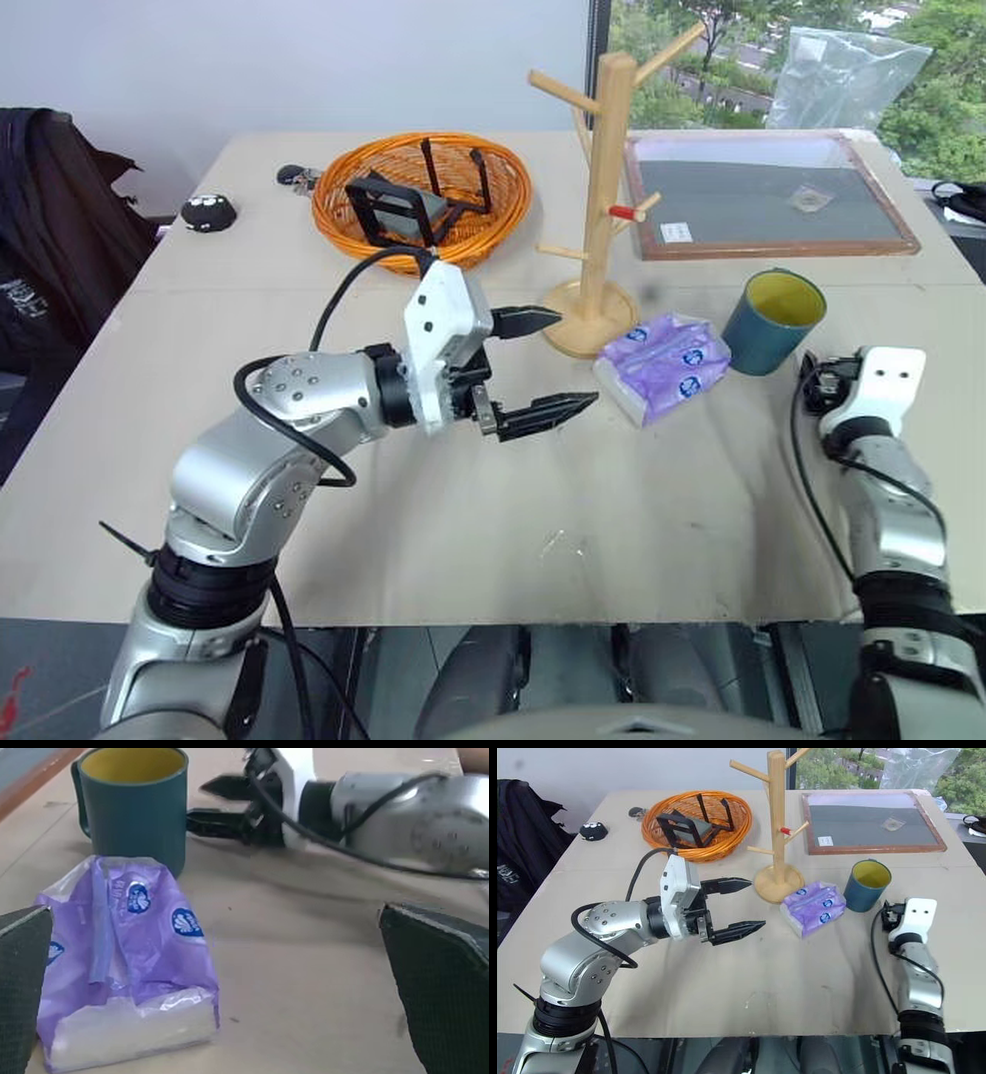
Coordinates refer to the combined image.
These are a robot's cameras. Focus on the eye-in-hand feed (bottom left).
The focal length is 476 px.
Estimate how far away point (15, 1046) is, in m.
0.080
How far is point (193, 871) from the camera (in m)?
0.393
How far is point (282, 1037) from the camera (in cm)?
26.4
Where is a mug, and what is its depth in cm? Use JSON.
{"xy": [135, 805], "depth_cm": 31.9}
